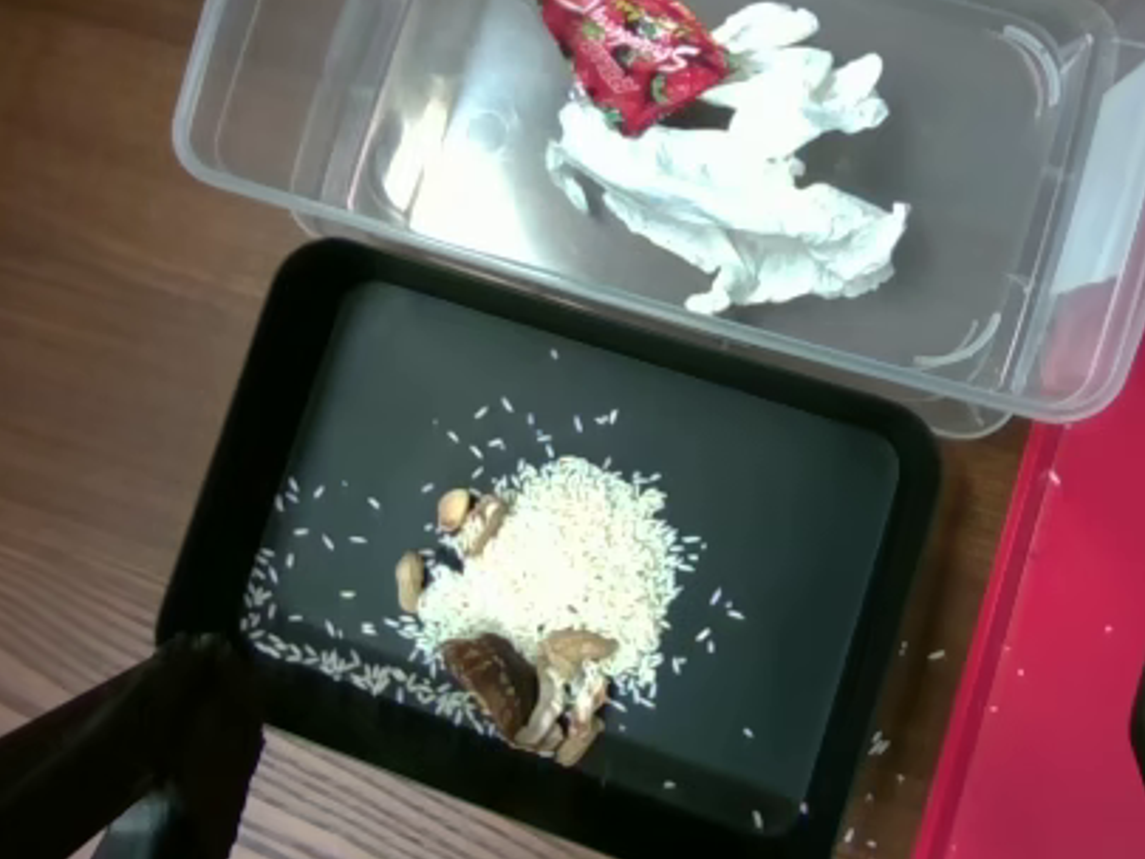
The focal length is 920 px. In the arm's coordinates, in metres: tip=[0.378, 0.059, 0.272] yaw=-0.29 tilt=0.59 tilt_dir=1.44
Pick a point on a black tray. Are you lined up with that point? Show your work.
Black tray: pixel (397, 346)
Spot straight below the gripper: (768, 531)
Offset right in the image ~ -0.157 m
Offset up in the image ~ 0.076 m
Image right, in the arm's axes = (cos(yaw), sin(yaw)) = (cos(-0.29), sin(-0.29)) = (0.958, -0.286)
Image up, in the arm's axes = (-sin(yaw), cos(yaw)) = (0.286, 0.958)
Move = offset right * image right + offset up * image up = -0.157 * (0.958, -0.286) + 0.076 * (0.286, 0.958) = (-0.129, 0.118) m
Target = tip + move = (0.378, 0.059) + (-0.129, 0.118) = (0.249, 0.177) m
Distance to move = sqrt((-0.129)**2 + 0.118**2) = 0.175 m
Lined up (within 0.02 m)? 0.175 >= 0.02, so no
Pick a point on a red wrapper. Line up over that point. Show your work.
Red wrapper: pixel (648, 60)
Spot straight below the gripper: (768, 531)
Offset right in the image ~ -0.045 m
Offset up in the image ~ 0.185 m
Image right, in the arm's axes = (cos(yaw), sin(yaw)) = (cos(-0.29), sin(-0.29)) = (0.958, -0.286)
Image up, in the arm's axes = (-sin(yaw), cos(yaw)) = (0.286, 0.958)
Move = offset right * image right + offset up * image up = -0.045 * (0.958, -0.286) + 0.185 * (0.286, 0.958) = (0.010, 0.190) m
Target = tip + move = (0.378, 0.059) + (0.010, 0.190) = (0.388, 0.249) m
Distance to move = sqrt(0.010**2 + 0.190**2) = 0.190 m
Lined up to begin with (within 0.02 m)? 0.190 >= 0.02, so no
